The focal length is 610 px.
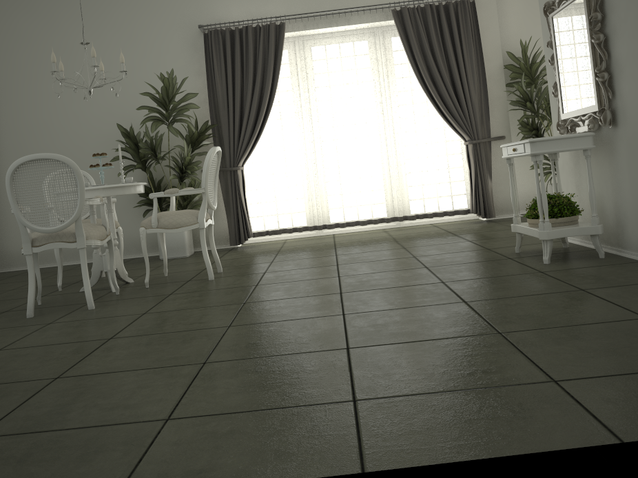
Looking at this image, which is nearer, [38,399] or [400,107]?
[38,399]

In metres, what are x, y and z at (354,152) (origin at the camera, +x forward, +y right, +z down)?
(7.15, 0.42, -1.02)

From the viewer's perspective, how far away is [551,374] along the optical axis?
1.99 meters

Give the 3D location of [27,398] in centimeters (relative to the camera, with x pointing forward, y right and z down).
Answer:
(232, -109, 59)

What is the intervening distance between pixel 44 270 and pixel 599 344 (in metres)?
6.40

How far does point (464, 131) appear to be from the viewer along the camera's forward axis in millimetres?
6884

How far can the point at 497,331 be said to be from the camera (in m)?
2.53

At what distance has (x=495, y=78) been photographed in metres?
7.14

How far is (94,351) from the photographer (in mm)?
2931

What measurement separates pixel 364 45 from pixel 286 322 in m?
4.86

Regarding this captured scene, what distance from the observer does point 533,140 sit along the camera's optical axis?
383 centimetres

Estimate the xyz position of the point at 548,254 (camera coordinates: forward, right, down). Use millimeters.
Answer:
(3940, 1461, 95)

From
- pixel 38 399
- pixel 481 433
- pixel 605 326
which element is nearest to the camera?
pixel 481 433

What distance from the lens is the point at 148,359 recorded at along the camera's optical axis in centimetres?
269

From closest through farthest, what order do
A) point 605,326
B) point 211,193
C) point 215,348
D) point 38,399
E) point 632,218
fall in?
1. point 38,399
2. point 605,326
3. point 215,348
4. point 632,218
5. point 211,193

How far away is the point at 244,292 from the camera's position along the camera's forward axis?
4115 millimetres

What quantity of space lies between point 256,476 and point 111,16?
6.90 m

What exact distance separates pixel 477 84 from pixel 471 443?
598 cm

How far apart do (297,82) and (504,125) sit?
2.52 m

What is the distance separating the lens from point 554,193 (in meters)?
4.50

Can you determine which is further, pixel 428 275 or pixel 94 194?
pixel 94 194

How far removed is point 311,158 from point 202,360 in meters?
4.85

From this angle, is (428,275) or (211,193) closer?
(428,275)
